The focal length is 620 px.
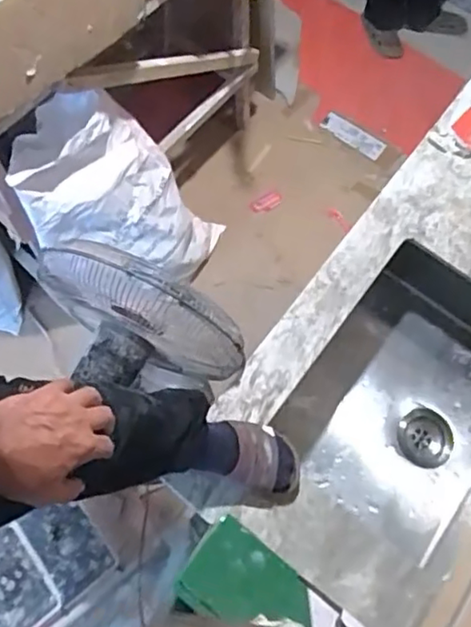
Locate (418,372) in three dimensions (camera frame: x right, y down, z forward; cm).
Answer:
(40.7, 12.5, 139.8)

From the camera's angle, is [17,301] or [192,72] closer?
[192,72]

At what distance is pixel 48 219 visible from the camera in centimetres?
155.0

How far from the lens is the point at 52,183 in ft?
5.048

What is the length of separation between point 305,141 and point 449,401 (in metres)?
1.285

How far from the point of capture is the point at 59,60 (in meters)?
1.256

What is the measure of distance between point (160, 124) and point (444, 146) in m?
0.819

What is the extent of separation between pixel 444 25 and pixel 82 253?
168.1 cm

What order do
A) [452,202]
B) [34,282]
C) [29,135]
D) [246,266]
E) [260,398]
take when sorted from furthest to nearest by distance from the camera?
[246,266] → [34,282] → [29,135] → [452,202] → [260,398]

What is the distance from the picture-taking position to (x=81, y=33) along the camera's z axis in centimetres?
130.6

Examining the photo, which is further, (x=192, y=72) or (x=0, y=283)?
(x=0, y=283)

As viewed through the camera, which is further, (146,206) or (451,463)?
(146,206)

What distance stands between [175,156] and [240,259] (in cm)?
45.6

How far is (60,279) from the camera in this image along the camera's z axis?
1941mm

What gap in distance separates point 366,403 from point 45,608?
820 mm

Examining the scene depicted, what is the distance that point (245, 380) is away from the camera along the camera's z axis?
114.3 centimetres

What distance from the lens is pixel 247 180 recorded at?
2.298 m

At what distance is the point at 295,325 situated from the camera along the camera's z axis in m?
1.158

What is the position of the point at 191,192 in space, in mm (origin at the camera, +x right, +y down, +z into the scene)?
(-166, -465, 2318)

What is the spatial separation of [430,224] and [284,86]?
4.332 feet

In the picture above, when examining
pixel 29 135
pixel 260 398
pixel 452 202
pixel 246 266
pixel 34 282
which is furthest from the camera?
pixel 246 266

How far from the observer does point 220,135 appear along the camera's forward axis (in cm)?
226.0

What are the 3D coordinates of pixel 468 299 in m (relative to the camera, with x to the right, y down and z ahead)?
(0.503, -0.034, 1.338)
